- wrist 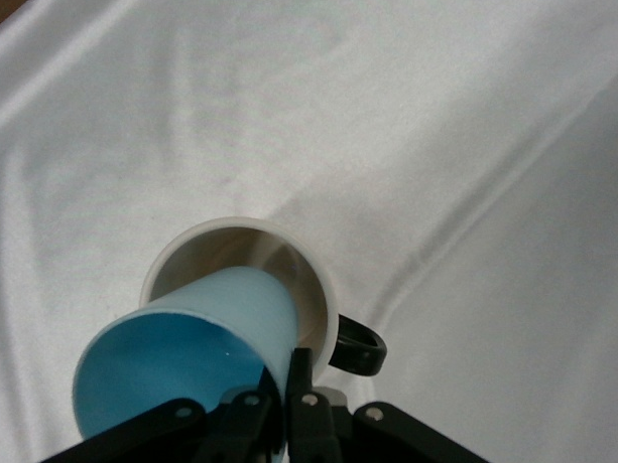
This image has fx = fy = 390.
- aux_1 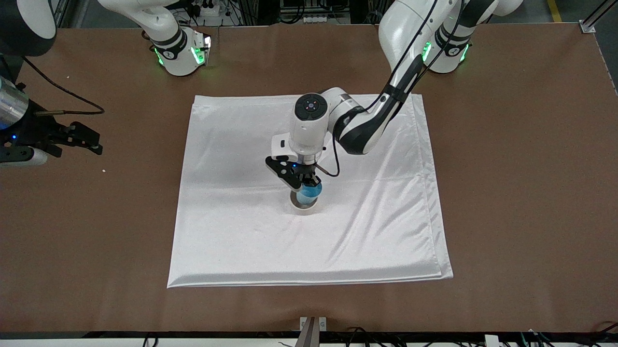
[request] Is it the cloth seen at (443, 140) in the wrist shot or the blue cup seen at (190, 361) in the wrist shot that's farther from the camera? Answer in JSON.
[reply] {"result": "cloth"}
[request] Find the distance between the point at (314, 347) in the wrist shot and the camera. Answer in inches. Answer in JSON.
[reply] {"result_in": 8.3}
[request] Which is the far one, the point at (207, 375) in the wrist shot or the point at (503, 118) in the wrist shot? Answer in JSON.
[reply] {"result": "point at (503, 118) in the wrist shot"}
